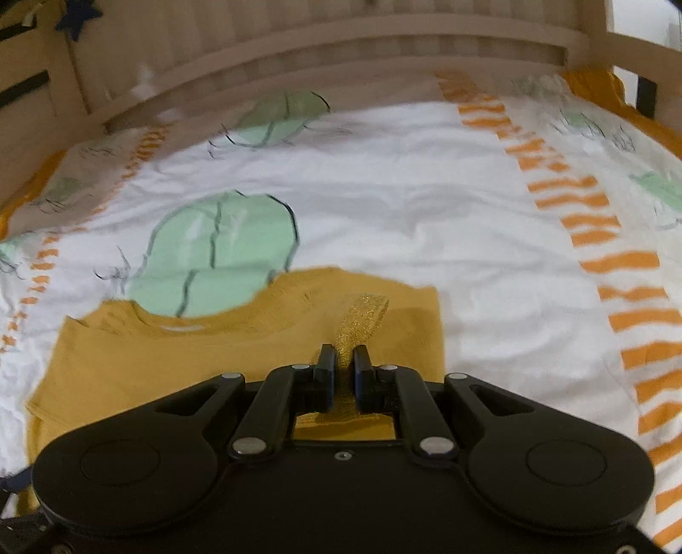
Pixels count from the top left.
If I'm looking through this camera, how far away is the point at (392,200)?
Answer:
315 mm
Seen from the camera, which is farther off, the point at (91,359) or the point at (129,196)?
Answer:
the point at (129,196)
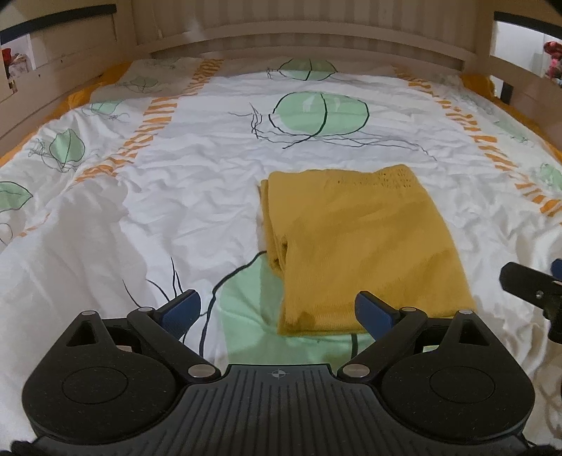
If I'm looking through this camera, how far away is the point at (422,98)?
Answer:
598 mm
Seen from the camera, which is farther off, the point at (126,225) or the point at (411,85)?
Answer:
the point at (411,85)
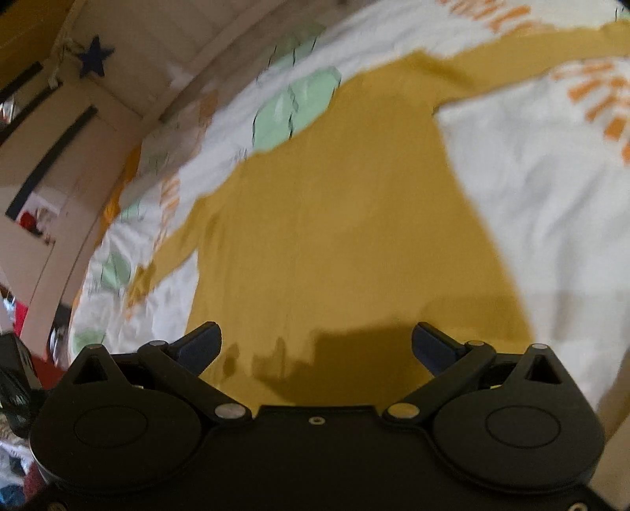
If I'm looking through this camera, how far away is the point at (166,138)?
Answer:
972 mm
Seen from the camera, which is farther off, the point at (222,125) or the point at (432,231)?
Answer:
the point at (222,125)
